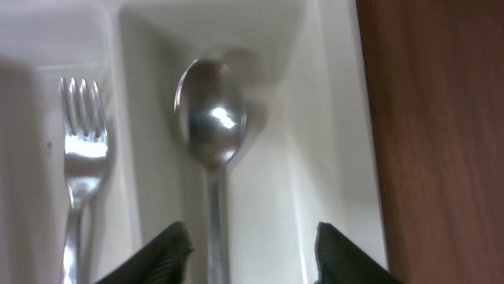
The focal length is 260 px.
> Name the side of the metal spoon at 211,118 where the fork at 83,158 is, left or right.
left
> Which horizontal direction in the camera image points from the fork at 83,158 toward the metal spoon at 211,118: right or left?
right
